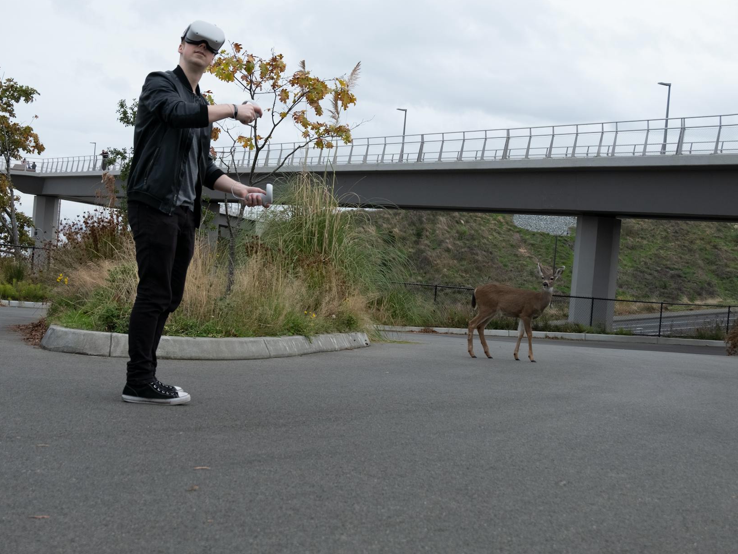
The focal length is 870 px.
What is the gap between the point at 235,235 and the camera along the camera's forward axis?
48.8ft

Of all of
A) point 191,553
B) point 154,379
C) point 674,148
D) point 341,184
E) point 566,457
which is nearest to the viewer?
point 191,553

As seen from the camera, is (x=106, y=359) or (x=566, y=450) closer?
(x=566, y=450)

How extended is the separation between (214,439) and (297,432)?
561 mm

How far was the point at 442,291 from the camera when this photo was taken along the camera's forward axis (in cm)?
3876

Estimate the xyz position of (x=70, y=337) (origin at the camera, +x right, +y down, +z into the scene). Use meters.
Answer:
(-2.99, 0.61, 8.78)

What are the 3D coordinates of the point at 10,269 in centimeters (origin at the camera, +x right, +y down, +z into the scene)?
(-890, -20, 2179)

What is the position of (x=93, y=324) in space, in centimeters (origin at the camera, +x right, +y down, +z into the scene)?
(-290, 50, 922)

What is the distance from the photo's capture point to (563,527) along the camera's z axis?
3.48m

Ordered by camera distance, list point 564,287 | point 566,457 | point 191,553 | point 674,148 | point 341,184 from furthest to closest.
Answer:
1. point 564,287
2. point 341,184
3. point 674,148
4. point 566,457
5. point 191,553

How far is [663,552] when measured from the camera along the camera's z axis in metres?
3.25

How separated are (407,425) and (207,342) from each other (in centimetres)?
398

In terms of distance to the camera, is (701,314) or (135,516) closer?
(135,516)

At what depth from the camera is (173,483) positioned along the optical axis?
372 cm

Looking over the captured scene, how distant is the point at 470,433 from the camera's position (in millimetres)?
5426

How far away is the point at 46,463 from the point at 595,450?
3024 millimetres

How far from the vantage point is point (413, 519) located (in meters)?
3.43

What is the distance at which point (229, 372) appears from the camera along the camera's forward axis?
790 centimetres

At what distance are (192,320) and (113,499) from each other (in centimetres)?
625

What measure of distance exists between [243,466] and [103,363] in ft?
13.9

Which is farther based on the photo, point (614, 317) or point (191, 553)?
point (614, 317)

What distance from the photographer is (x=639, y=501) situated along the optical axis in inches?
157

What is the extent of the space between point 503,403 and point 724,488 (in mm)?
2674
